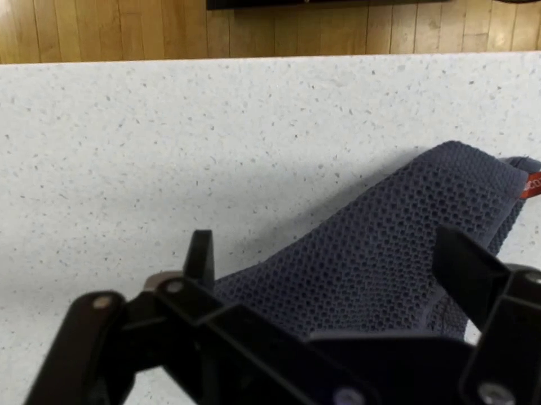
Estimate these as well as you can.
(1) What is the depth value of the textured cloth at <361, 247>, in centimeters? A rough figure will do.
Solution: 24 centimeters
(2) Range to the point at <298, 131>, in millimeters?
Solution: 266 millimeters
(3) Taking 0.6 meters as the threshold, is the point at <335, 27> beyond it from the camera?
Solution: Yes
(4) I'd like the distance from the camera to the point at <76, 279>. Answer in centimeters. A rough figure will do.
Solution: 30 centimeters
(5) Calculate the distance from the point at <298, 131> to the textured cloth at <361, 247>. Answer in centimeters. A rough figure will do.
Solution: 8 centimeters
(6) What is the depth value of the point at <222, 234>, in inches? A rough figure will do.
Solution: 11 inches
